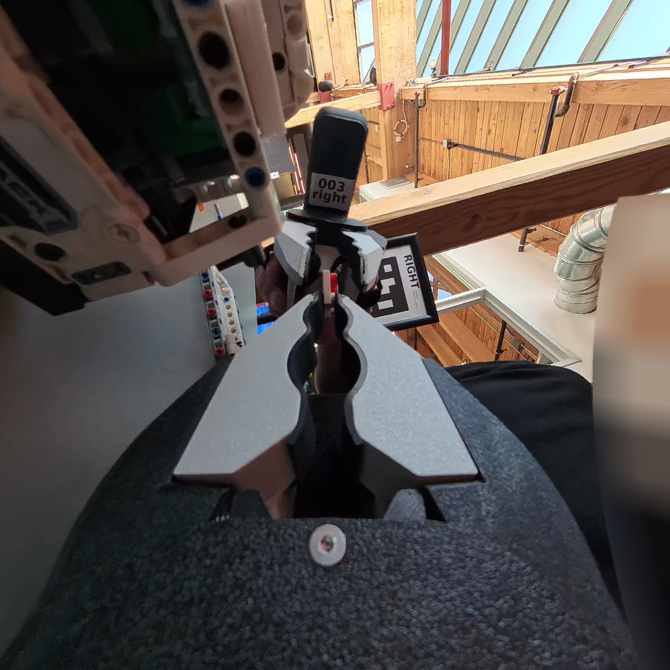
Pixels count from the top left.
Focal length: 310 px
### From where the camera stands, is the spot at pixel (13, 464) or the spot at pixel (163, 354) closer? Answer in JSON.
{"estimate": "spot at pixel (13, 464)"}

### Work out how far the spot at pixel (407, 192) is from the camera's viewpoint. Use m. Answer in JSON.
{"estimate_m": 1.015}

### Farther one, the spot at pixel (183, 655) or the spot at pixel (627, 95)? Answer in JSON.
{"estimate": "spot at pixel (627, 95)"}

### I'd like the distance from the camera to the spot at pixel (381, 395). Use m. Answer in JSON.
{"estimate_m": 0.084}

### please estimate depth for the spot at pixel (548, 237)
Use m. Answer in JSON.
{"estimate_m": 3.068}

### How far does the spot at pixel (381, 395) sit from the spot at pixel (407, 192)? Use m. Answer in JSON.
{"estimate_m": 1.075}

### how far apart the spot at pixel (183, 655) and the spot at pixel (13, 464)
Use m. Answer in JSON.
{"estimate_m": 0.062}

